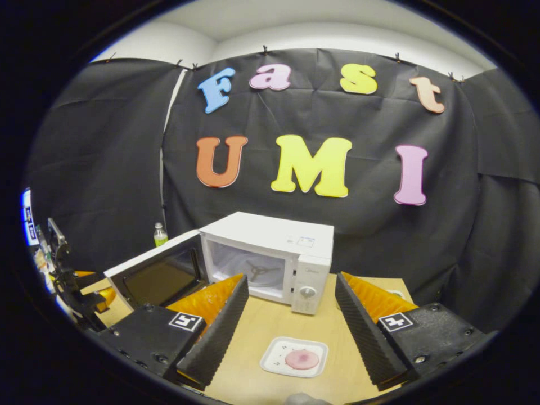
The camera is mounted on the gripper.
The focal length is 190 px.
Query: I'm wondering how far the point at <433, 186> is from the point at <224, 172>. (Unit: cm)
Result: ~103.5 cm
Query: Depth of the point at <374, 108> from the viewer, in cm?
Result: ~64.2 cm
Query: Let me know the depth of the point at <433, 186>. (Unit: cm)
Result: ~56.6 cm
